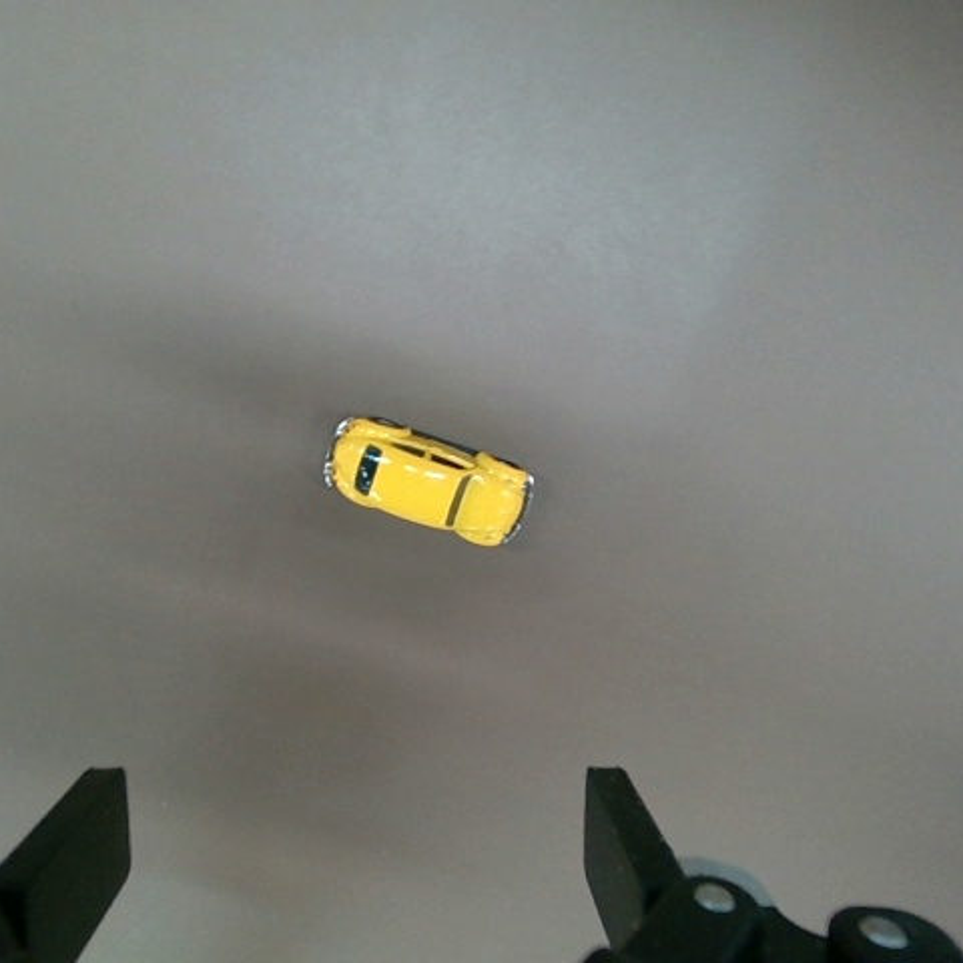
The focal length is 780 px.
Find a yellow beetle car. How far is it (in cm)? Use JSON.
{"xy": [430, 482], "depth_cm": 39.7}
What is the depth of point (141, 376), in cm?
42.0
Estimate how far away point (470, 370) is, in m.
0.416
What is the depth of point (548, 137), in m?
0.382
